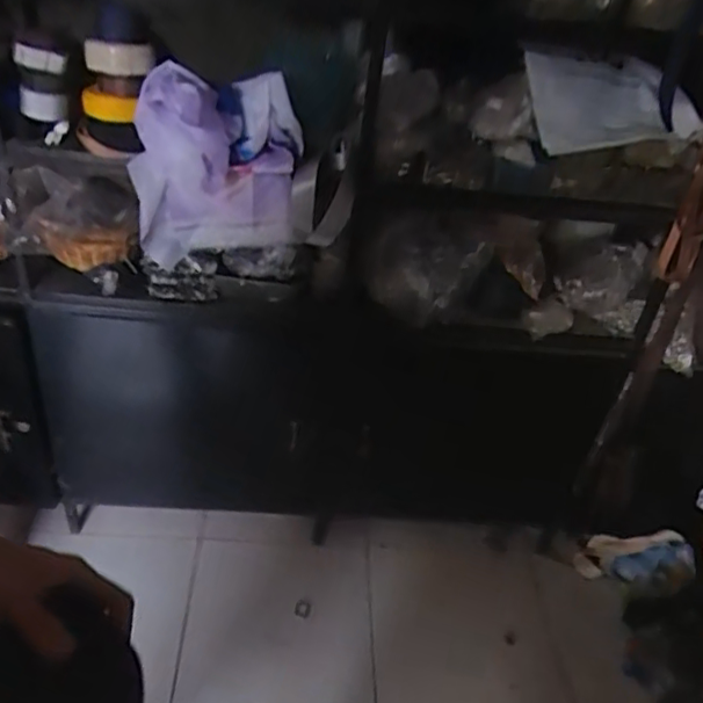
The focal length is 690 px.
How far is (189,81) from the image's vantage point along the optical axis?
3.169 ft

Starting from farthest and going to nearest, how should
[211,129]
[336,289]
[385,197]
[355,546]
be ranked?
1. [355,546]
2. [336,289]
3. [385,197]
4. [211,129]

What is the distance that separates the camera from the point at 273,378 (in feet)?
4.628

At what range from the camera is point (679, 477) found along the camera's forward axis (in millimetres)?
1455

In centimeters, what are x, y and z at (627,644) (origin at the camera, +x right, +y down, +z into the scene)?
(56.5, 60.1, 140.8)

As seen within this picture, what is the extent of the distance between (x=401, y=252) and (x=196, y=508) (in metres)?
0.773

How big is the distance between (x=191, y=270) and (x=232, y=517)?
0.624m

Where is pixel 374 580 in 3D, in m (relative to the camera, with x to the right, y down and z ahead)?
(0.051, 0.515, 1.541)

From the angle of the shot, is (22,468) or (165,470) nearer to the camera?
(22,468)

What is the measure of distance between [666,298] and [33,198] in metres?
1.093

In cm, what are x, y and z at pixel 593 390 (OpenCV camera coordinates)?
(48.7, 7.8, 138.1)

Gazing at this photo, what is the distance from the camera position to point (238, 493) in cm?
154.2

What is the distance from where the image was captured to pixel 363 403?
4.725ft

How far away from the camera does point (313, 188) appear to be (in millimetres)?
1046

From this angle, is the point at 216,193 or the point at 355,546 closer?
the point at 216,193

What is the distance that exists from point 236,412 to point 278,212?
554 mm

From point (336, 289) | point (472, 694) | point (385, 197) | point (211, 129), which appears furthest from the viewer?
point (472, 694)

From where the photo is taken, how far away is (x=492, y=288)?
1.235m

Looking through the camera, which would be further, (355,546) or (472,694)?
(355,546)

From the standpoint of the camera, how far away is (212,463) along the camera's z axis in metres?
1.517

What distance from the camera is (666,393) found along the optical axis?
1340mm

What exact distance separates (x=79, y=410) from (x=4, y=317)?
277mm

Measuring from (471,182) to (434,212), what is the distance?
108mm
